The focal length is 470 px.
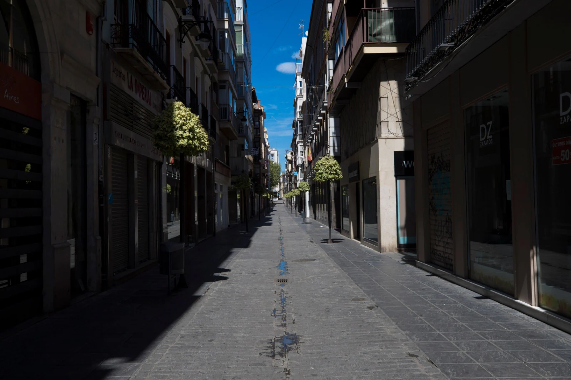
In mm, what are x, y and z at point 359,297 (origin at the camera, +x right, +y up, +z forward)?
(1319, -1911, 8375)

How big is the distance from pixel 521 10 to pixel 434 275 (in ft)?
20.1

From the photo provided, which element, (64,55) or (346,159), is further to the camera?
(346,159)

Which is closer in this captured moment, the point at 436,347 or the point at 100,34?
the point at 436,347

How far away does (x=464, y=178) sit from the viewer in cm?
930

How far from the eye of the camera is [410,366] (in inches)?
185

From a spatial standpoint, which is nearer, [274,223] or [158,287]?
[158,287]

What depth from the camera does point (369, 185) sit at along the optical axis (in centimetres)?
1750

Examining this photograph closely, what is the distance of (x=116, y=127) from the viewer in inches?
394

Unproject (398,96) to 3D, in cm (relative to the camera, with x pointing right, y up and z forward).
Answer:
(363, 301, 1514)

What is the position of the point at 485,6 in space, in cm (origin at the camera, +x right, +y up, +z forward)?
(318, 292, 748)

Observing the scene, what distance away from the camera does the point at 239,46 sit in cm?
3928

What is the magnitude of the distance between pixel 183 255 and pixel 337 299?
3095 mm

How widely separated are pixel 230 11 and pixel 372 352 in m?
30.8

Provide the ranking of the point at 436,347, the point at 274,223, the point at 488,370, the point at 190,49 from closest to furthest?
1. the point at 488,370
2. the point at 436,347
3. the point at 190,49
4. the point at 274,223

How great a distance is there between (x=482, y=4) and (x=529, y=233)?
12.4ft

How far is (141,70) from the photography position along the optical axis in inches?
455

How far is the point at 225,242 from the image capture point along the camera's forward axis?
2120cm

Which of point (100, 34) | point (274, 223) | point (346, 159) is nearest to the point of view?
point (100, 34)

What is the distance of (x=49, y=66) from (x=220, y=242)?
1416 centimetres

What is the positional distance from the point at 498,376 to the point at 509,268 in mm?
3632

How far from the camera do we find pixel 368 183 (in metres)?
17.7

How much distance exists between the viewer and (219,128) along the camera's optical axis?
29.0m
